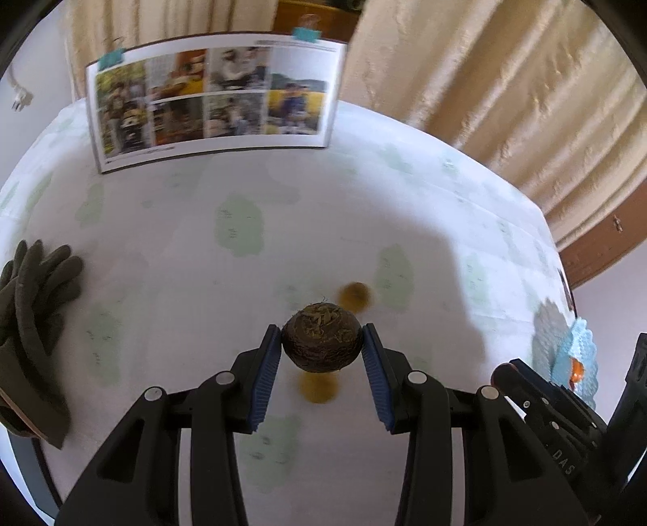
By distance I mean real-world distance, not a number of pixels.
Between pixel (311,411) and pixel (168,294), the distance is 14 cm.
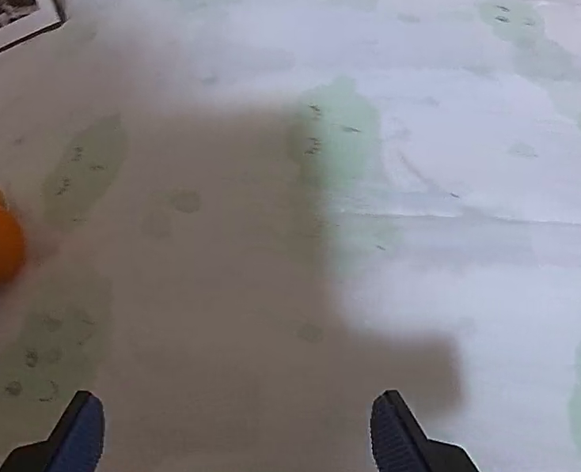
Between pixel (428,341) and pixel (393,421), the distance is 7 cm.
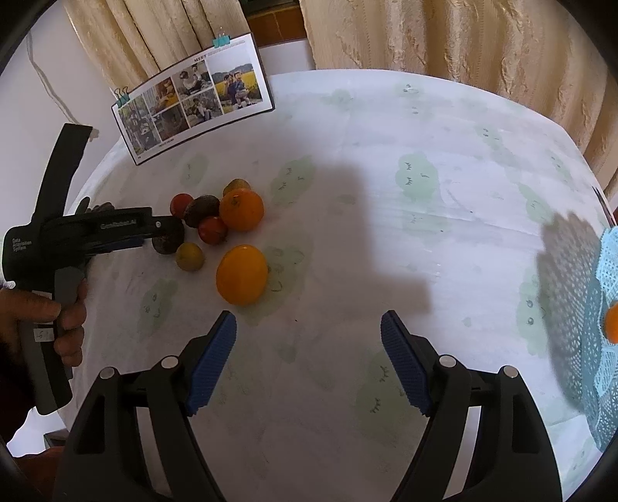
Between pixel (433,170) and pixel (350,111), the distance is 15 cm.
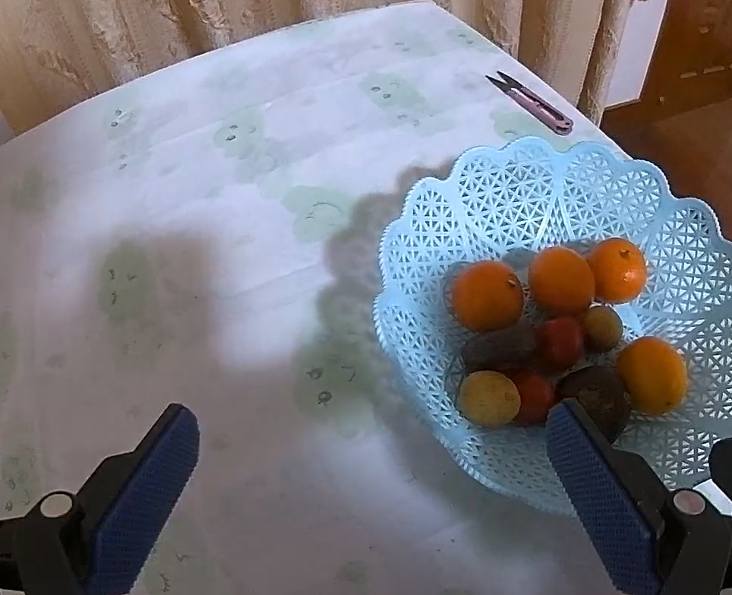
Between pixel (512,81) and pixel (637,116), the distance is 134 cm.
